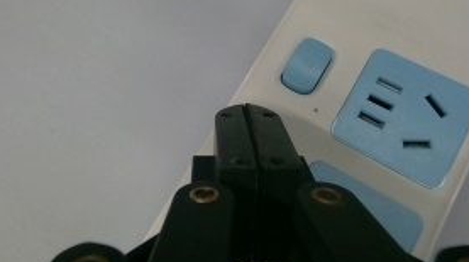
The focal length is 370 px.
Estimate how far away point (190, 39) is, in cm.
15.6
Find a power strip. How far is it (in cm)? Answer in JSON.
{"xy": [385, 66], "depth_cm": 11.3}
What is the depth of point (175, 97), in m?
0.149
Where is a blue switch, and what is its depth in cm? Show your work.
Position in the image: (310, 60)
Edge pixels: (292, 90), (320, 42)
Apparent size = sqrt((320 - 292)^2 + (90 - 42)^2) = 56 px
True size ≈ 1.8 cm
Distance = focal length * true size / apparent size = 370 * 1.8 / 56 = 11.9 cm
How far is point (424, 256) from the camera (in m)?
0.098
